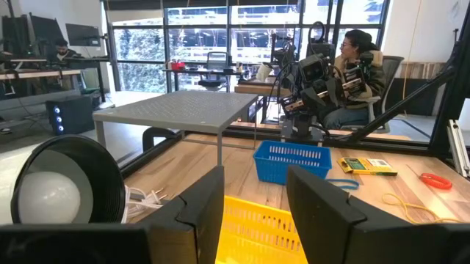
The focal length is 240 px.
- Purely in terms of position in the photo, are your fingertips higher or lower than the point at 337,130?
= lower
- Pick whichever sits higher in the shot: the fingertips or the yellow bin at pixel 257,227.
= the fingertips
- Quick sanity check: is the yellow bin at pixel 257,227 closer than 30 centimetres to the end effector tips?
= yes
